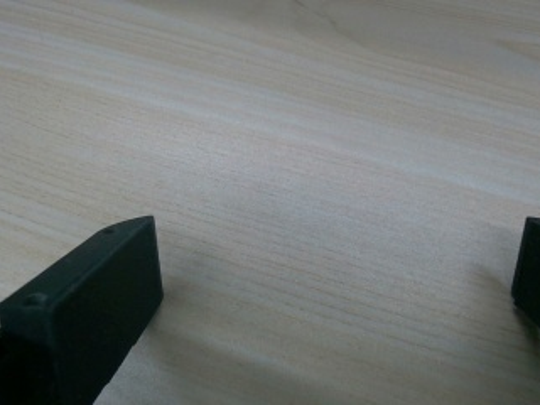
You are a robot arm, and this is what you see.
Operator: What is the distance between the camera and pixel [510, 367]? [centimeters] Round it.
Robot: 11
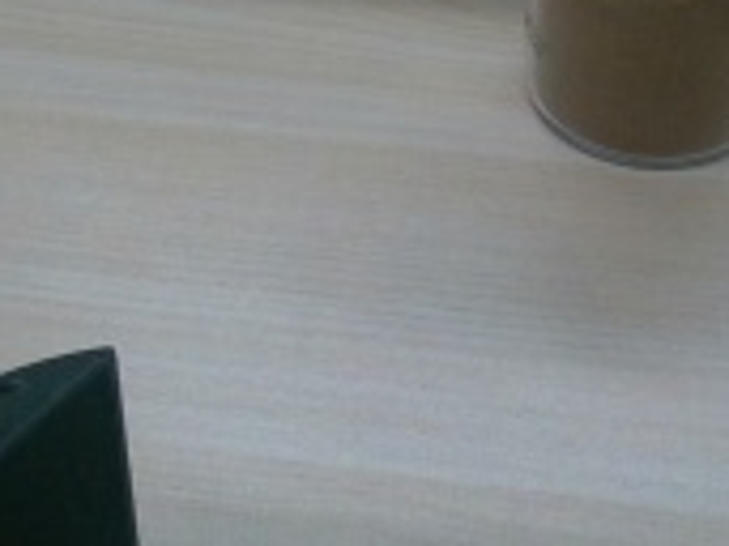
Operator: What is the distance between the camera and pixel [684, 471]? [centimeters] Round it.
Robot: 16
